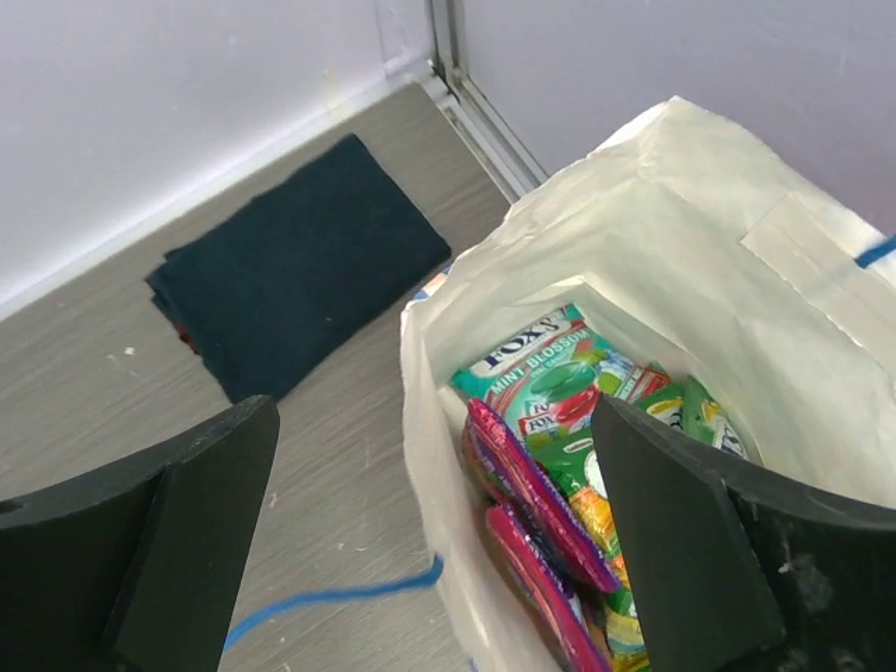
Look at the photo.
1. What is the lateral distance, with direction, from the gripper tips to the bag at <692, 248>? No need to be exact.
right by 147 mm
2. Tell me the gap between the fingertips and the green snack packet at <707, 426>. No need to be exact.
301 mm
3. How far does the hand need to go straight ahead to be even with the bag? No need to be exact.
161 mm
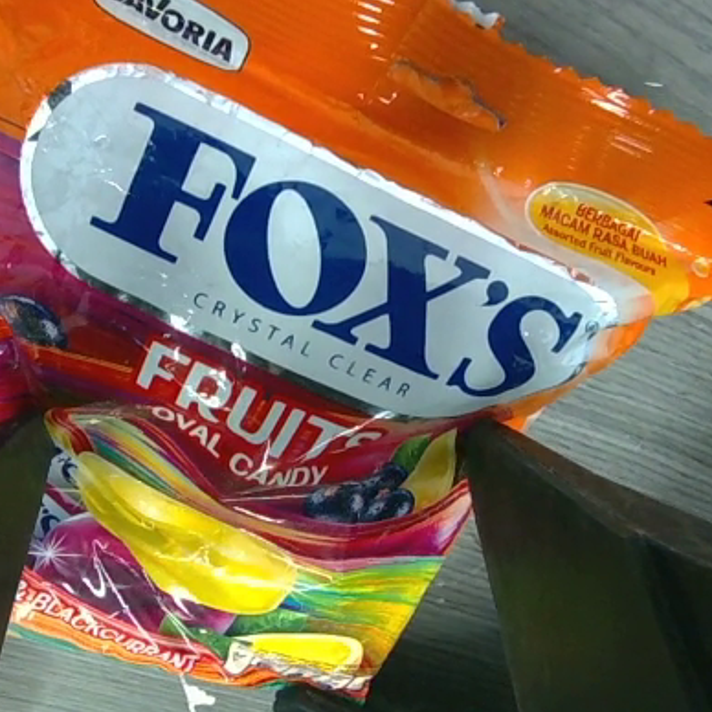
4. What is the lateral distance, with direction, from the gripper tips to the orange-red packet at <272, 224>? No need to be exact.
right by 4 mm
